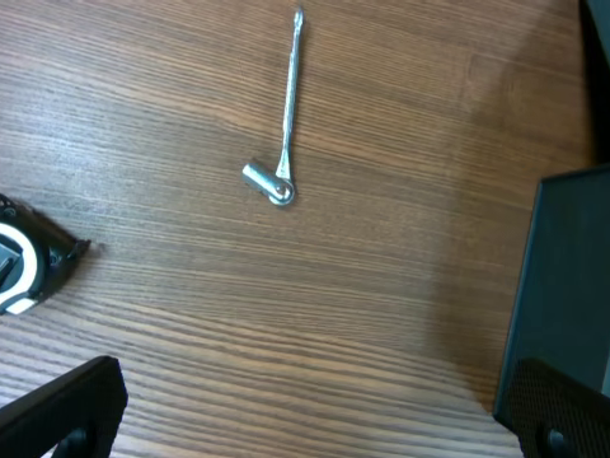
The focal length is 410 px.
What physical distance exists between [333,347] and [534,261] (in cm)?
15.7

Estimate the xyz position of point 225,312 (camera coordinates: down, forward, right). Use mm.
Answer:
(54, 268, -51)

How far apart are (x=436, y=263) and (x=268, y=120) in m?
0.152

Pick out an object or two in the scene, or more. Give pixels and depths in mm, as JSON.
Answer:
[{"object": "thin silver wrench", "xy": [291, 103], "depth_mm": 271}, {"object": "bare counter", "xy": [292, 305], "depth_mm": 274}]

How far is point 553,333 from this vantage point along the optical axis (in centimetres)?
25.6

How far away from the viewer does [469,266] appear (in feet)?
0.959

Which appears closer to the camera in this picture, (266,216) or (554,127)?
(266,216)

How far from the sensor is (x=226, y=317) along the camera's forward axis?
268 mm

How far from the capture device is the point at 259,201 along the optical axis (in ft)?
0.892

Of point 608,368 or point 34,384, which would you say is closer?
point 608,368

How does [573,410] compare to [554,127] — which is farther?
[554,127]

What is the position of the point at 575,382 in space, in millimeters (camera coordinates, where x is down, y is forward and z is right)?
(29, 76, 51)

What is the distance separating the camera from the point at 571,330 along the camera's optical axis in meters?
0.242

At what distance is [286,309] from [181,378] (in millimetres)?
79

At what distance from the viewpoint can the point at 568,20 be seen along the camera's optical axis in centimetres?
30.8

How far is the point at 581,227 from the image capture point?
0.255m

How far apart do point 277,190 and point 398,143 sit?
0.093m

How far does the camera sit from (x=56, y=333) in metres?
0.254
